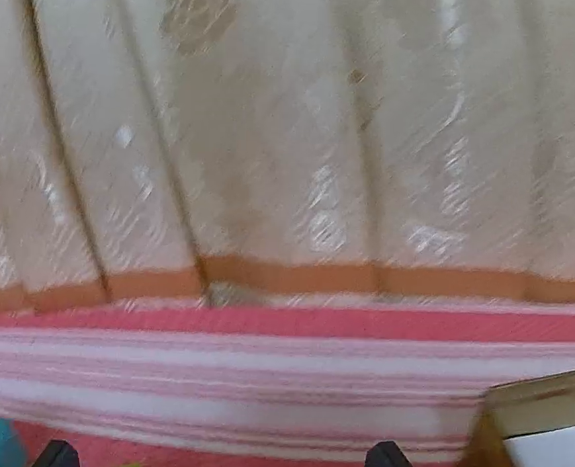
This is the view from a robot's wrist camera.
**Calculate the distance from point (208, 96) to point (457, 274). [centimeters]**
26.2 centimeters

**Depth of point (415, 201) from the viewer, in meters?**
Somewhere near 0.331 meters.

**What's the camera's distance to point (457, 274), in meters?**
It's roughly 0.351 meters from the lens.

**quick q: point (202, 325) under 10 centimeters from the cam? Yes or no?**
No.

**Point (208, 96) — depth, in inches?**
12.5 inches from the camera.

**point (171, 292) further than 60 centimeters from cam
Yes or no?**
No.

